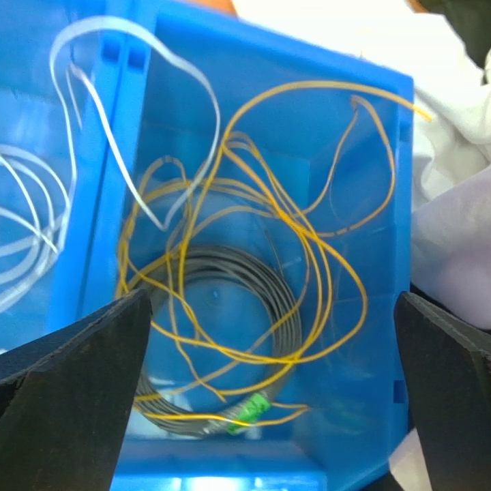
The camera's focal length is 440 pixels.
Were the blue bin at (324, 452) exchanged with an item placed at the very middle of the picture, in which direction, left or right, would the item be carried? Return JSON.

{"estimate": "right"}

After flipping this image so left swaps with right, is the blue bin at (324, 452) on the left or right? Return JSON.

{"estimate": "left"}

